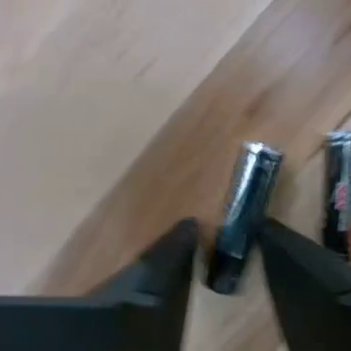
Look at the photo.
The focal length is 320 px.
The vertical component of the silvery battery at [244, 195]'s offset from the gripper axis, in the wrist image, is 0.7 in up.
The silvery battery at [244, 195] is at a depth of 3.7 in.
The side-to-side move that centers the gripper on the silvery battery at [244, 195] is 0.1 in right.
